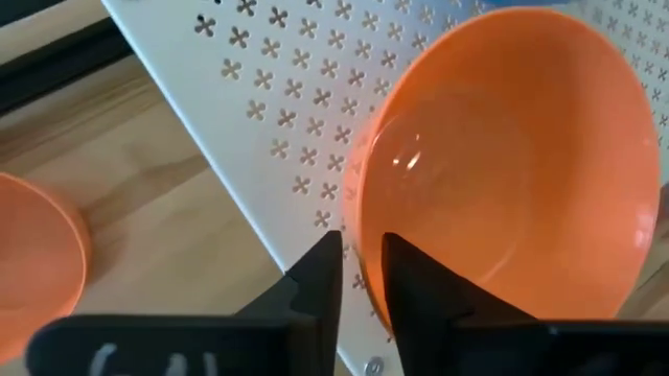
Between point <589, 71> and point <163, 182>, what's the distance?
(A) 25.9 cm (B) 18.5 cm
(A) 25.9 cm
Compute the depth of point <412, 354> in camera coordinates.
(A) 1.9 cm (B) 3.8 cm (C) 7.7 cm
(C) 7.7 cm
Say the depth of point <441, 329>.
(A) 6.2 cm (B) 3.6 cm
(A) 6.2 cm
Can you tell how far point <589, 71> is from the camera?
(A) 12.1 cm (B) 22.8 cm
(A) 12.1 cm
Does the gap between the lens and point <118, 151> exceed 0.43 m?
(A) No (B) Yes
(A) No
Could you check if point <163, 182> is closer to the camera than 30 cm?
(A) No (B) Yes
(B) Yes
